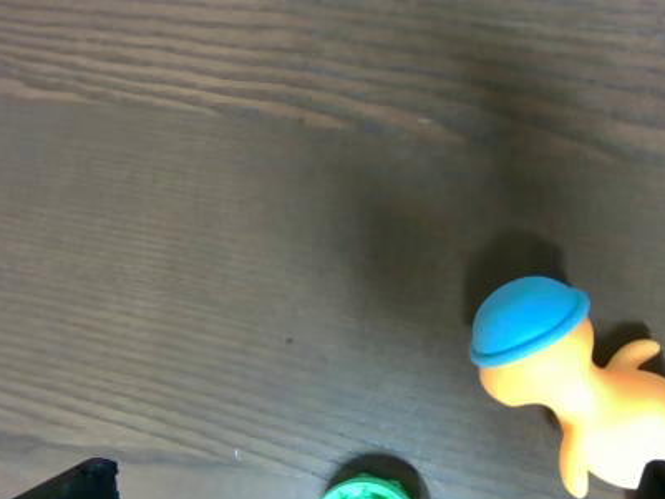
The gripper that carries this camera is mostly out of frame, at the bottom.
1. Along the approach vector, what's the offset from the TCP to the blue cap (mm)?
119
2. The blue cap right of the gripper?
yes
